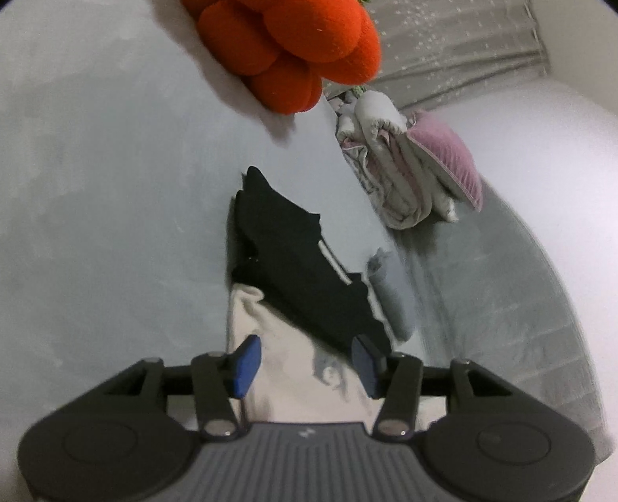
[request] How far does the camera sit from the orange plush toy @ column 294, row 44 in centimeters?
[reply] approximately 32.0 cm
[request] Tell which is farther away: the surface at column 251, row 158 or the white garment @ column 294, row 373.
[reply] the surface at column 251, row 158
[request] Give me the range from the camera to the surface at column 457, row 87. Answer in centimeters.
[reply] approximately 211.9 cm
[request] Determine the distance from the orange plush toy @ column 294, row 44 to the black garment @ column 302, row 270. Answer in centimeters.
[reply] approximately 29.2 cm
[request] what is distance between the bed @ column 111, row 190 and the white garment @ column 294, row 373
Answer in centimeters.
[reply] approximately 19.2 cm
[request] Depth-wise, which is further back, the black garment @ column 302, row 270 or the bed @ column 111, row 190?
[reply] the black garment
